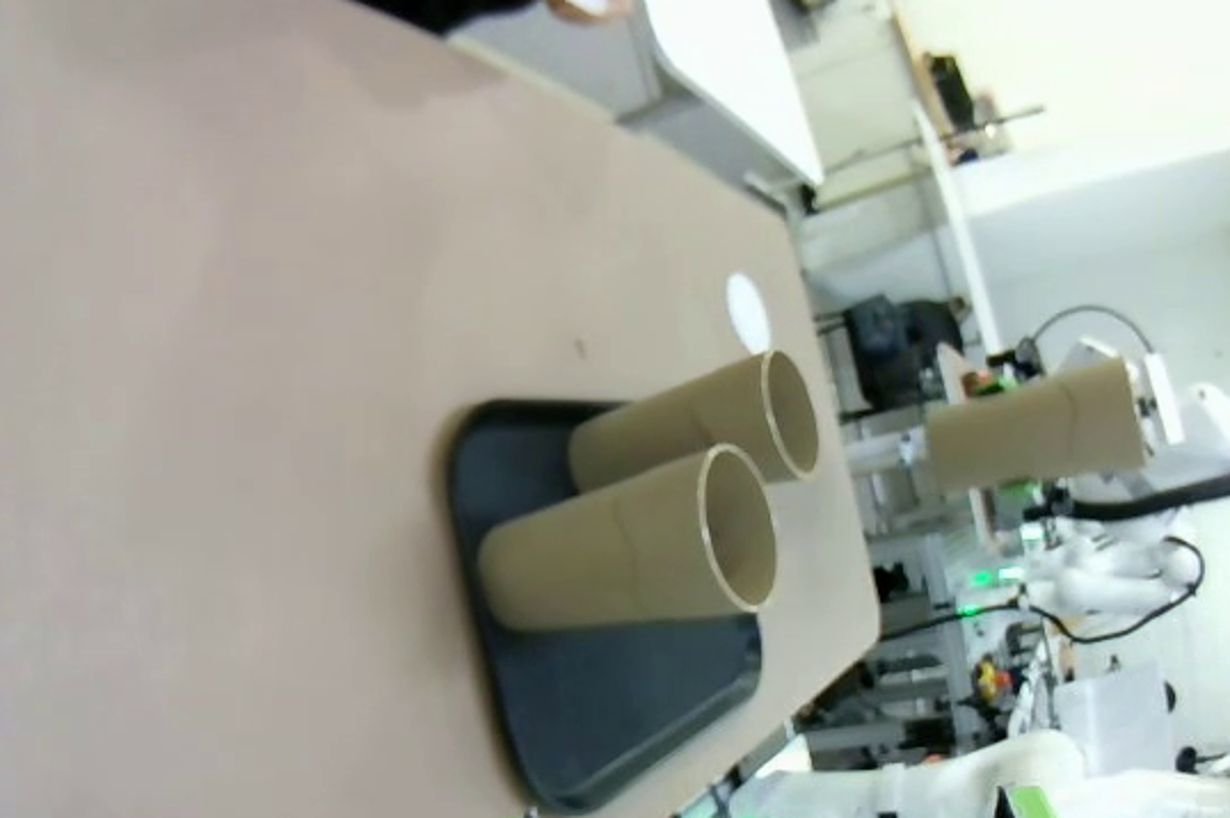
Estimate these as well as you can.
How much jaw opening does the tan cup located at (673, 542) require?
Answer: ~70 mm
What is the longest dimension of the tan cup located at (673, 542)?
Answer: ~169 mm
